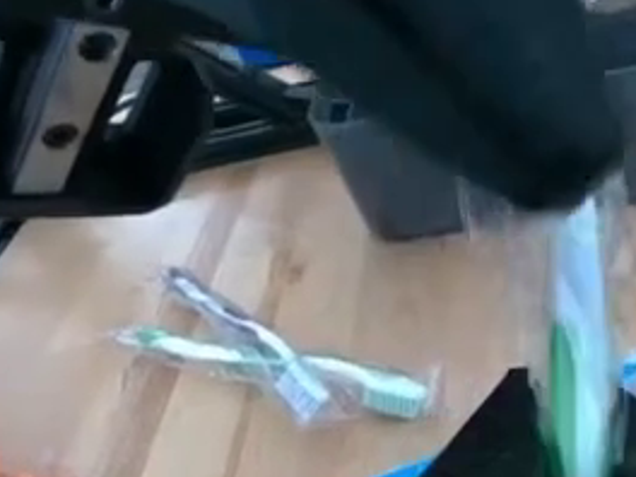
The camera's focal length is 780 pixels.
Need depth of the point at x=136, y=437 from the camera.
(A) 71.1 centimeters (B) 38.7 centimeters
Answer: B
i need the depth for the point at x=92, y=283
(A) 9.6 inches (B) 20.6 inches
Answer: B
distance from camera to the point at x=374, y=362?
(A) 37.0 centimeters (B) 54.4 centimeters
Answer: A
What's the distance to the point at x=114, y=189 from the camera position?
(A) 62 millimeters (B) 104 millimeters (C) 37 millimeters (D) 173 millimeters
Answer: D
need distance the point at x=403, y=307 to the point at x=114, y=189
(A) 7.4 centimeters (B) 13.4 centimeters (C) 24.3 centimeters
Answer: C
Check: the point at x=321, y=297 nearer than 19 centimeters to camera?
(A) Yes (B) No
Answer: B
